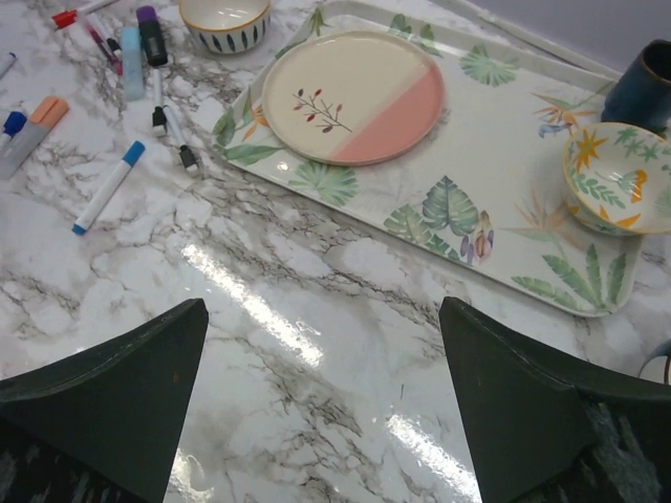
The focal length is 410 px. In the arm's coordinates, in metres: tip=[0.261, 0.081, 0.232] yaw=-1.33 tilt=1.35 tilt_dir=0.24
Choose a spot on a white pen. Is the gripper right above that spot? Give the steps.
White pen: pixel (112, 182)
Going straight down, the gripper lands at: (335, 397)
Gap right in the picture ≈ -0.242 m
Gap up in the picture ≈ 0.224 m
Picture right, in the arm's axes = (cos(yaw), sin(yaw)) = (cos(-1.33), sin(-1.33)) = (0.238, -0.971)
Picture up, in the arm's axes = (-sin(yaw), cos(yaw)) = (0.971, 0.238)
Move = gap right × picture right + gap up × picture up = -0.242 × (0.238, -0.971) + 0.224 × (0.971, 0.238) = (0.160, 0.288) m
Target = tip + move = (0.261, 0.081) + (0.160, 0.288) = (0.421, 0.369) m
Length of the move = √(0.160² + 0.288²) = 0.329 m
Lined up (within 0.02 m)? 0.329 ≥ 0.02, so no
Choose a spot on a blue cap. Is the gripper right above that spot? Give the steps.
Blue cap: pixel (136, 149)
Going straight down, the gripper lands at: (335, 397)
Gap right in the picture ≈ -0.220 m
Gap up in the picture ≈ 0.265 m
Picture right, in the arm's axes = (cos(yaw), sin(yaw)) = (cos(-1.33), sin(-1.33)) = (0.238, -0.971)
Picture up, in the arm's axes = (-sin(yaw), cos(yaw)) = (0.971, 0.238)
Move = gap right × picture right + gap up × picture up = -0.220 × (0.238, -0.971) + 0.265 × (0.971, 0.238) = (0.205, 0.277) m
Target = tip + move = (0.261, 0.081) + (0.205, 0.277) = (0.466, 0.358) m
Length of the move = √(0.205² + 0.277²) = 0.345 m
Lined up (within 0.02 m)? 0.345 ≥ 0.02, so no
